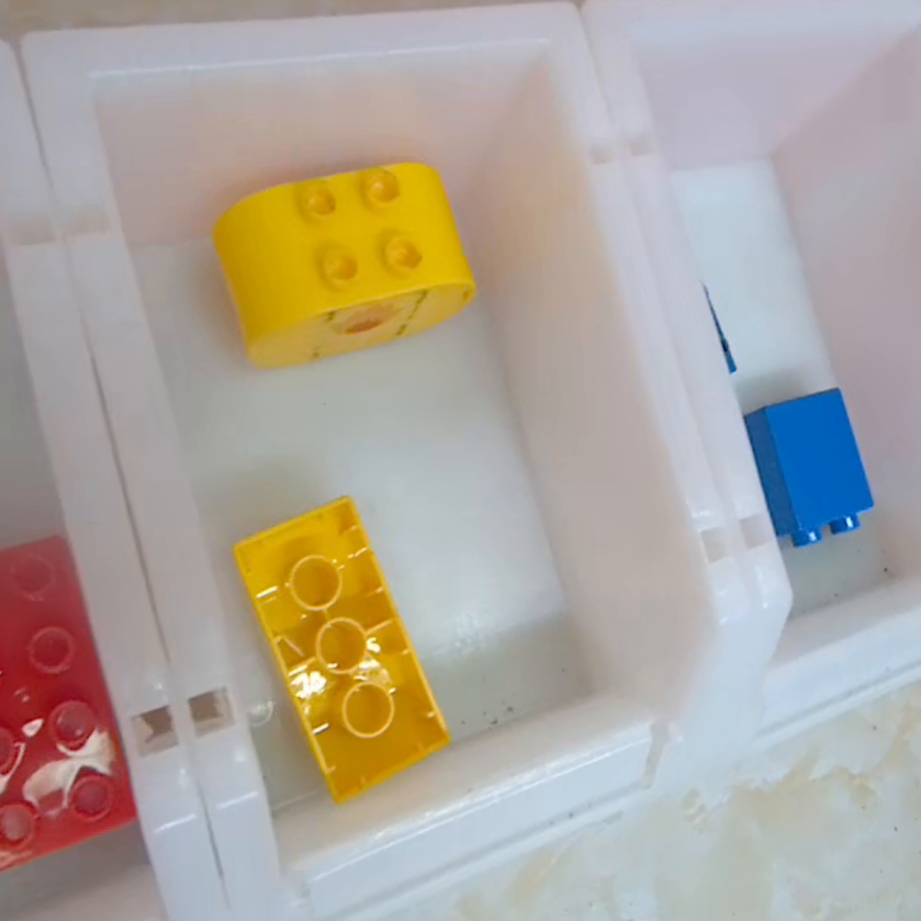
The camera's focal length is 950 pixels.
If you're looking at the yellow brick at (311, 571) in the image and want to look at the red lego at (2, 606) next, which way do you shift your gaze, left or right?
left
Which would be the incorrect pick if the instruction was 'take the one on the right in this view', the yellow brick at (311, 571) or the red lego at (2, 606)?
the red lego
